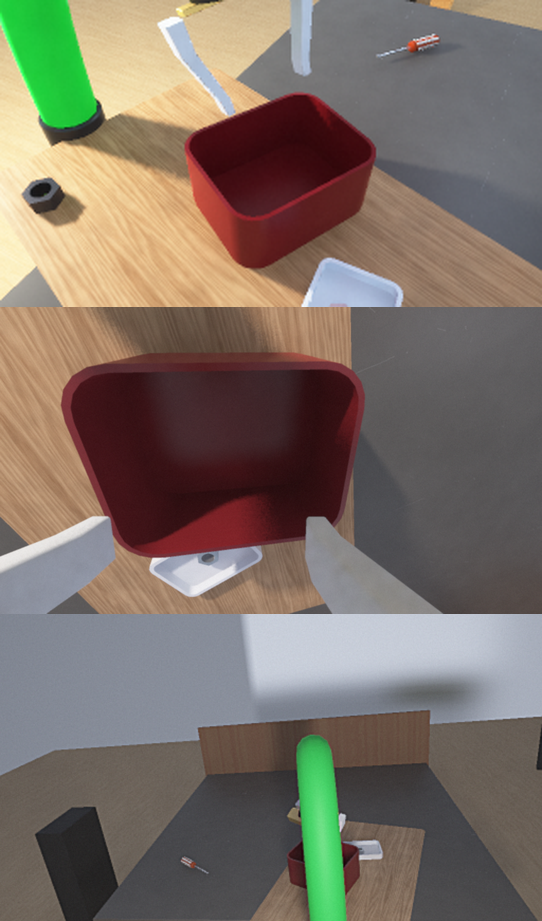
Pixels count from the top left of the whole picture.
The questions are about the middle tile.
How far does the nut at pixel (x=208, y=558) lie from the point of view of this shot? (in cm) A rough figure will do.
32 centimeters.
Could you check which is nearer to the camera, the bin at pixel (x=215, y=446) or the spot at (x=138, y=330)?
The spot at (x=138, y=330).
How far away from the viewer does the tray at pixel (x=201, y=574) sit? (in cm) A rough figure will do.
34 centimeters.
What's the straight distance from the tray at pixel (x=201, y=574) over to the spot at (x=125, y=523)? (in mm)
189 millimeters.
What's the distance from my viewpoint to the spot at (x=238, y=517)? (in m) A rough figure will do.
0.24 meters.
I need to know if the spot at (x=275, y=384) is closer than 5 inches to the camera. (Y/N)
N.
